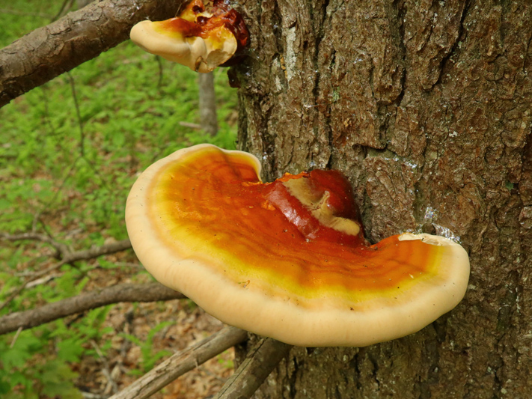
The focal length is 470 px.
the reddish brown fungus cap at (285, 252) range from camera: 25.0 cm
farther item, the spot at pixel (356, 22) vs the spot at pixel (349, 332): the spot at pixel (356, 22)
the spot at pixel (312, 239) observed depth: 27.3 cm
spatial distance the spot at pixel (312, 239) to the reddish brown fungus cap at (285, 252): 2.9 cm
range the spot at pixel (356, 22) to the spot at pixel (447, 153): 9.5 cm
